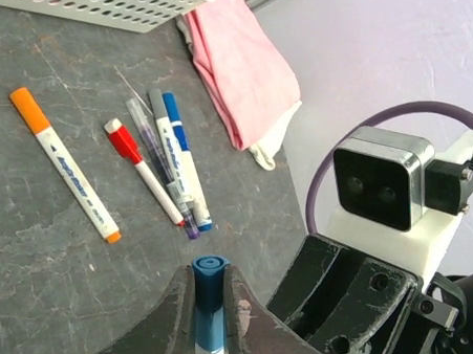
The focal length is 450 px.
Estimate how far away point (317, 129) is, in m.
0.766
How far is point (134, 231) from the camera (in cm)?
36.7
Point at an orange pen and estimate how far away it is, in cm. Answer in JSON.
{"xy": [65, 163], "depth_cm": 31.2}
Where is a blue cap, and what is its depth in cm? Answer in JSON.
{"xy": [210, 275], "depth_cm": 12.9}
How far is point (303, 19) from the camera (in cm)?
79.1
